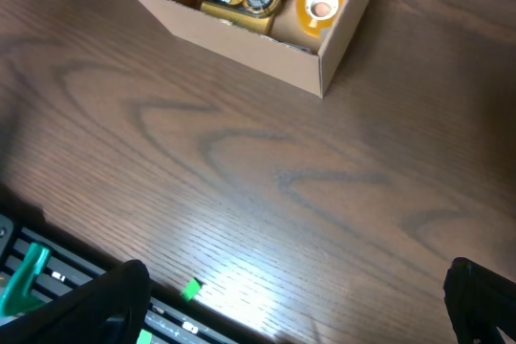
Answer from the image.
What is the forward (approach-axis) distance from the jaw tips to the box at (302, 67)?
Answer:
21.1 cm.
What left-right and up-down translation of the end effector aligns it with the box at (302, 67), leaving depth alone?
Answer:
Right: 0.7 cm, then up: 4.1 cm.
